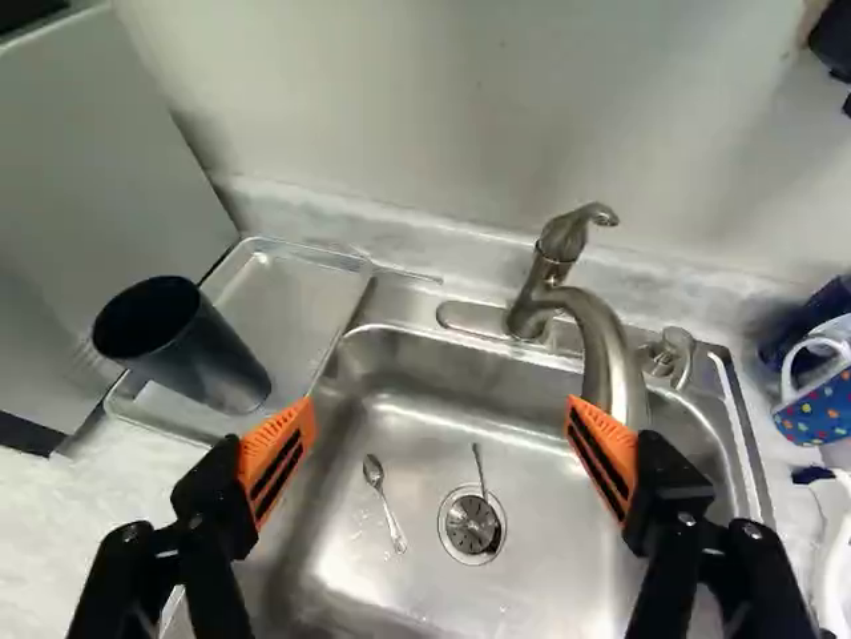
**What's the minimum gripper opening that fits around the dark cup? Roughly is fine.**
4in

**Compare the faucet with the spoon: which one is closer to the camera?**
the faucet

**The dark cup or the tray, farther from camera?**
the tray

